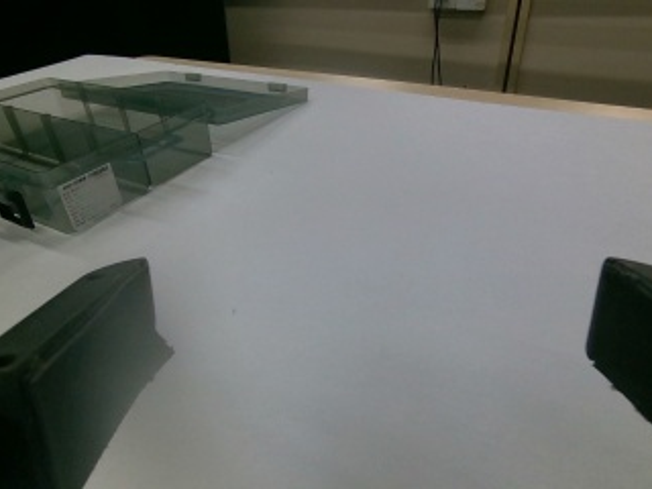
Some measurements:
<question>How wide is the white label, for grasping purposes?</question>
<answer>About 3.1 centimetres across.</answer>
